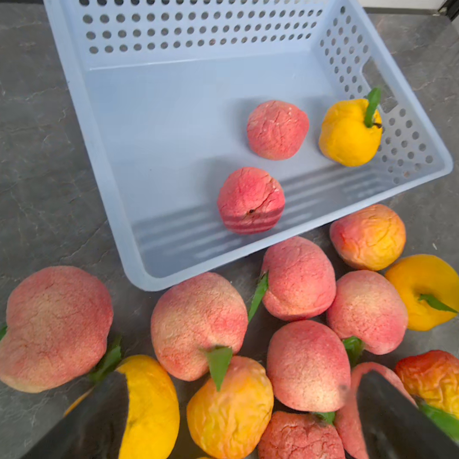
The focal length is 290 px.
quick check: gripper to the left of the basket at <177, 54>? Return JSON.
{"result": false}
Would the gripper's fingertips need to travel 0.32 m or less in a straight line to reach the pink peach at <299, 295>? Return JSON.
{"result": true}
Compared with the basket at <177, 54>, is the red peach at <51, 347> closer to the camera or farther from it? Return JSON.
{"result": "closer"}
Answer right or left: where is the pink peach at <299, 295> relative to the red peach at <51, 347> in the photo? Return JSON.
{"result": "right"}
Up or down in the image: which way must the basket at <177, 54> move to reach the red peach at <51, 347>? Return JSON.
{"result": "down"}
